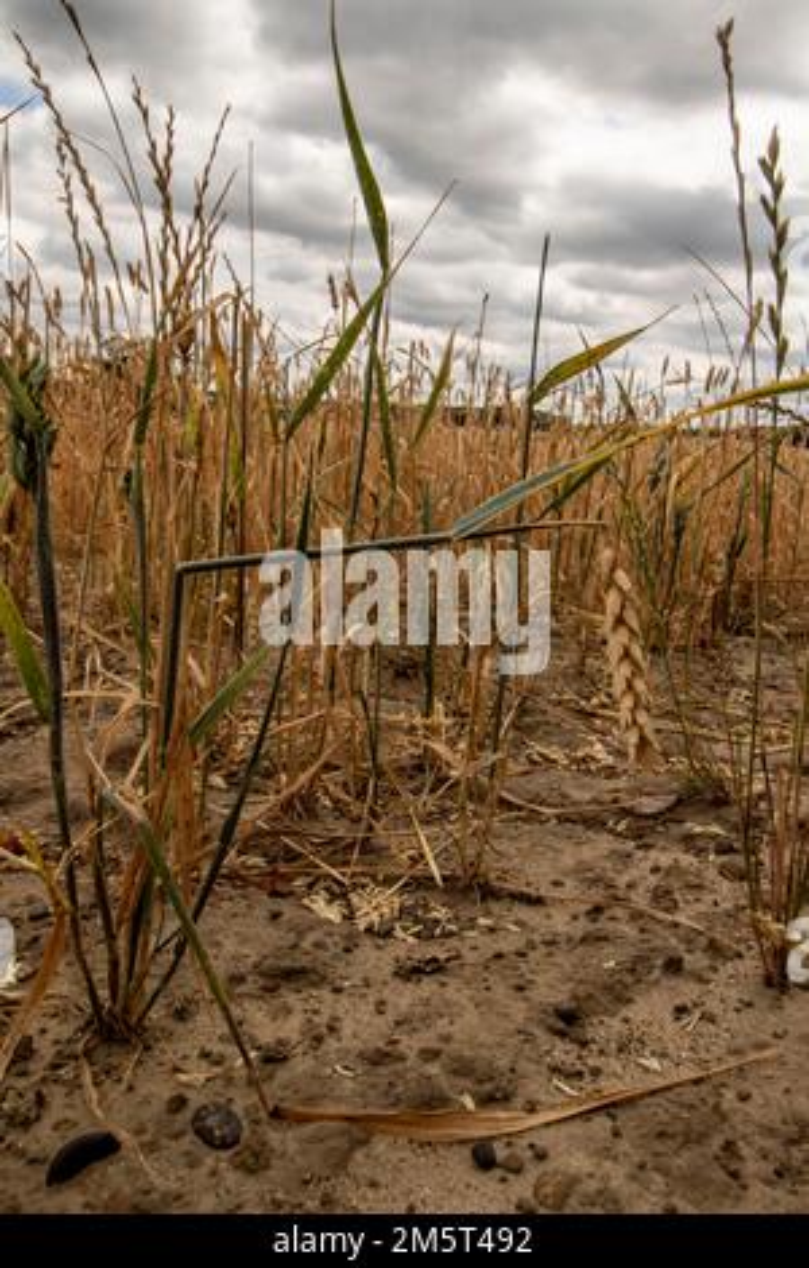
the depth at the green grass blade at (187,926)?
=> 493 mm.
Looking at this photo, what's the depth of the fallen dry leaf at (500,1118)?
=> 564 mm.
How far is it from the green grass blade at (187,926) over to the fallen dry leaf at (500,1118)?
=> 157 mm.
